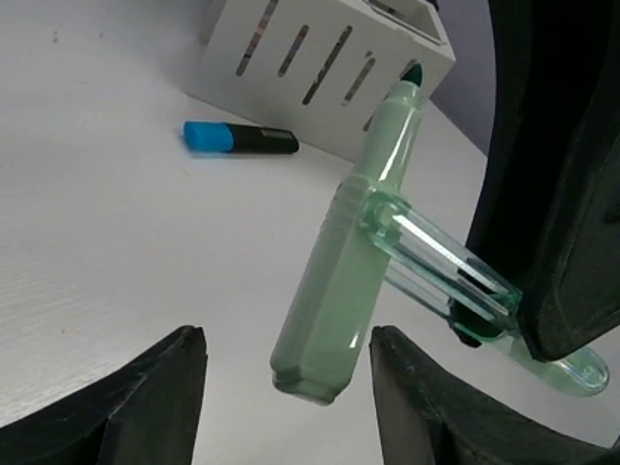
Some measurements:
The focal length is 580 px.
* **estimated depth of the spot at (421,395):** 9.3 cm
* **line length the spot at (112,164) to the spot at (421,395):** 34.4 cm
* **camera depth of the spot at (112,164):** 39.4 cm
